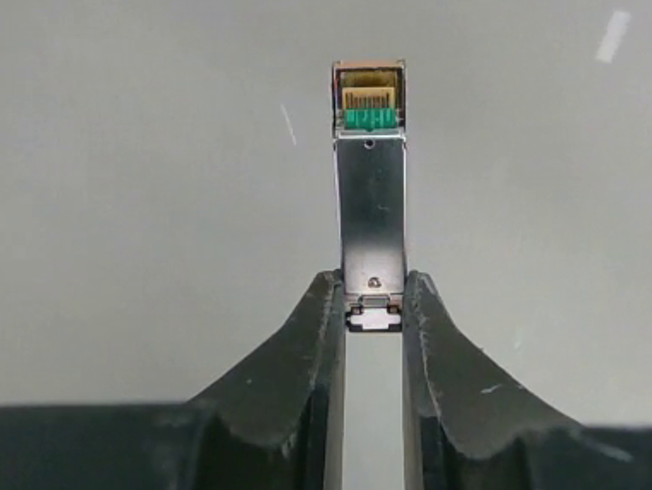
Estimate the distance from the camera to the spot at pixel (601,245). In cm, please. -> 28.3 cm, roughly.
57 cm — is the spot at pixel (267,132) closer than that to the camera? -> yep
depth of the spot at pixel (536,65)
In cm, please. -> About 27.0 cm from the camera.
Could you estimate how far the spot at pixel (555,218) is from the camera, in cm? -> It's about 28.2 cm away.
How much distance separates the camera from the spot at pixel (26,93), in cm? -> The camera is 29.0 cm from the spot at pixel (26,93).
For this image, determine the depth of the spot at pixel (67,17). In cm, please. -> About 28.2 cm.
camera to the spot at pixel (134,9) distance pls
In cm, please. -> Roughly 27.9 cm from the viewpoint.
The spot at pixel (536,65) from the spot at pixel (601,245), distance, in cm? -> The distance is about 8.3 cm.
